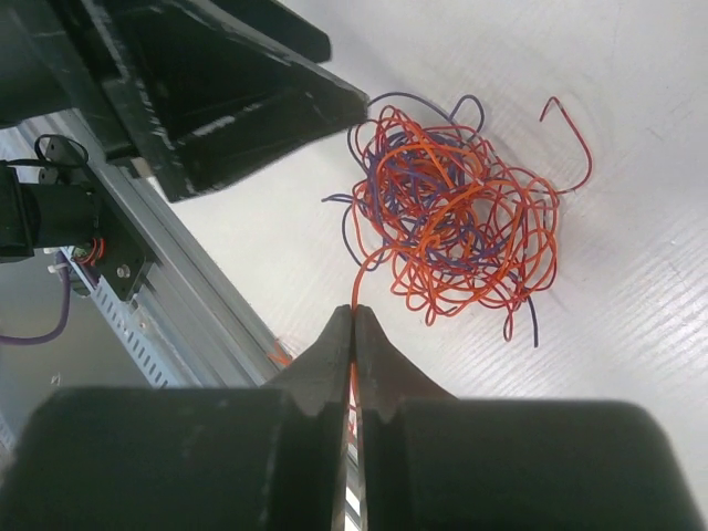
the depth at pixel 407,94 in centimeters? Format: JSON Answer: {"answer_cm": 28.0}
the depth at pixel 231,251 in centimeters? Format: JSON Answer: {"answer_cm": 36.8}
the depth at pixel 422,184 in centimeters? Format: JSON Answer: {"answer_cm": 25.4}
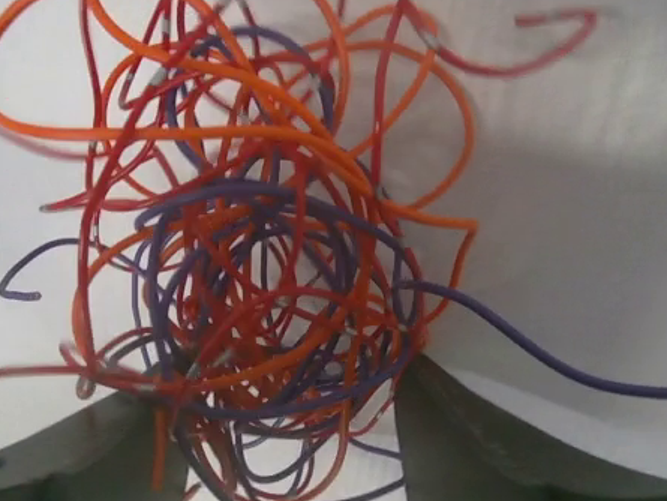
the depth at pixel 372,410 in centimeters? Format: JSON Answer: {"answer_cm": 17.3}
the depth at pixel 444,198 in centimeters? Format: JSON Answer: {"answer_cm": 14.7}
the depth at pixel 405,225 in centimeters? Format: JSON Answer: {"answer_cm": 15.4}
